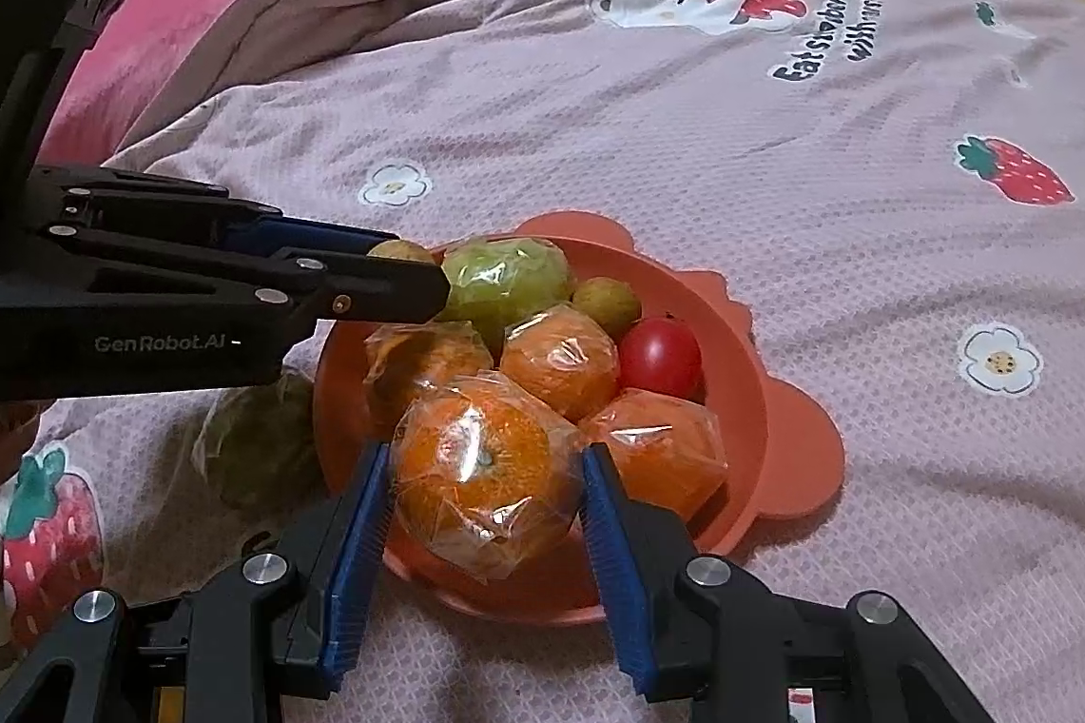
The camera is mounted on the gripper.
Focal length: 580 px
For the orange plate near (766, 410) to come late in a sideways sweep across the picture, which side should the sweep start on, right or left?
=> left
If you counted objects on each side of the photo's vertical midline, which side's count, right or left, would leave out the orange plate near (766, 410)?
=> left
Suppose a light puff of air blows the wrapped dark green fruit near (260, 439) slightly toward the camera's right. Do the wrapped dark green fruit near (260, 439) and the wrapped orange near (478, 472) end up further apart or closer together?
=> closer together
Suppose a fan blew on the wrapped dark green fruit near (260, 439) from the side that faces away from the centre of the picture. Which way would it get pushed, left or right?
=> right
